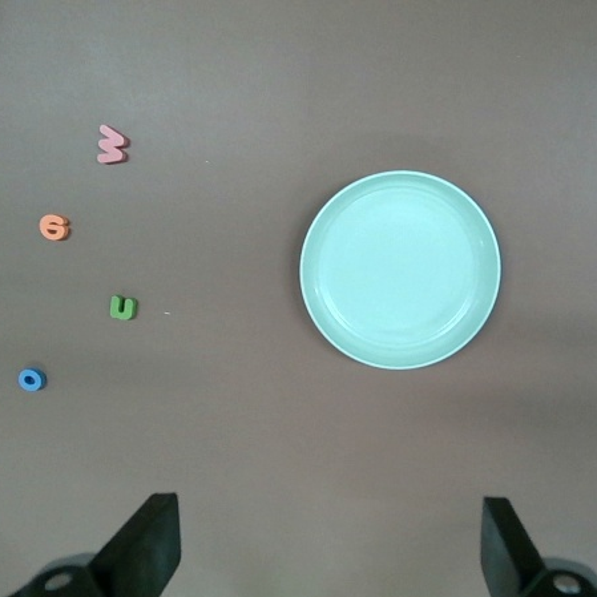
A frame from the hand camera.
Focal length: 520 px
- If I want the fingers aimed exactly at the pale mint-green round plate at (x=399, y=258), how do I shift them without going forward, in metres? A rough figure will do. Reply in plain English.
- 0.05 m right and 0.08 m up should do it.
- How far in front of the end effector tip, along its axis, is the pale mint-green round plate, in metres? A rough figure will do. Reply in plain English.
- Close to 0.37 m.
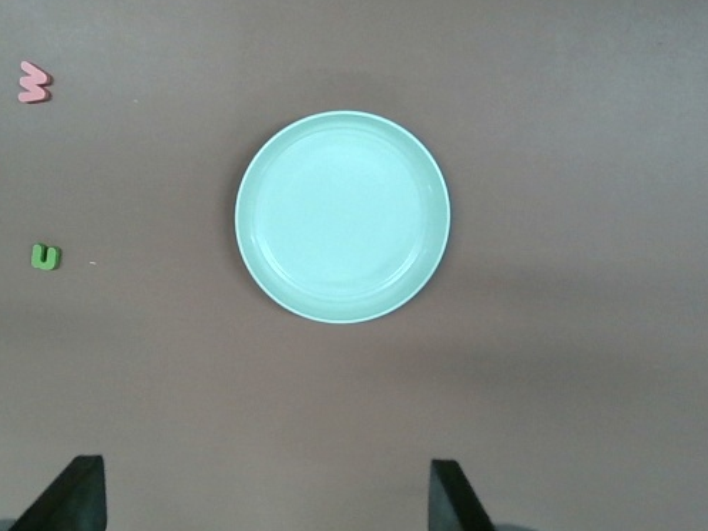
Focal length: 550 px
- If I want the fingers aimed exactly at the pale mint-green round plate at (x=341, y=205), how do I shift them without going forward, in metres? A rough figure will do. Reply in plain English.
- 0.05 m right and 0.08 m up should do it.
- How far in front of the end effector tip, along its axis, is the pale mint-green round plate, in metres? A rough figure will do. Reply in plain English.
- Close to 0.37 m.
